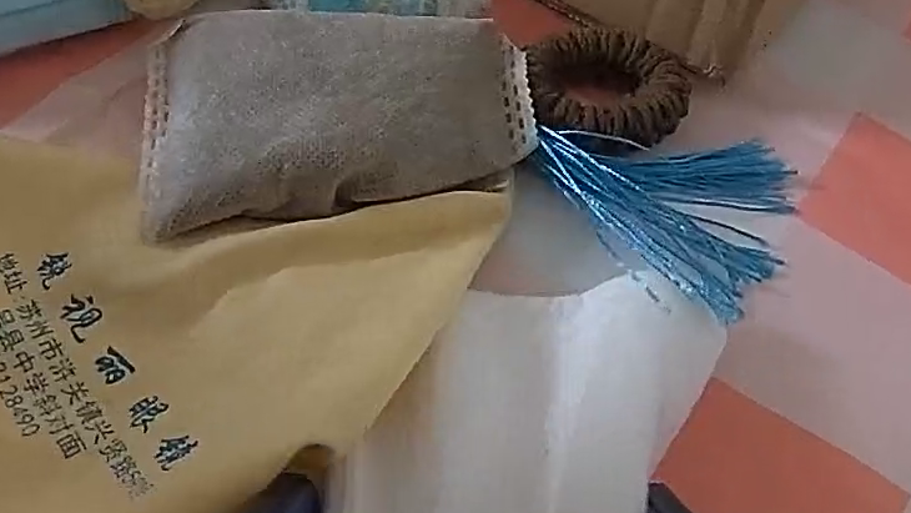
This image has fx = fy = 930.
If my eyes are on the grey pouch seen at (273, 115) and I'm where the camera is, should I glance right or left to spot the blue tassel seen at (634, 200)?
right
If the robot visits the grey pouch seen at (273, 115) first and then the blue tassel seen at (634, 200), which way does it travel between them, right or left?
right
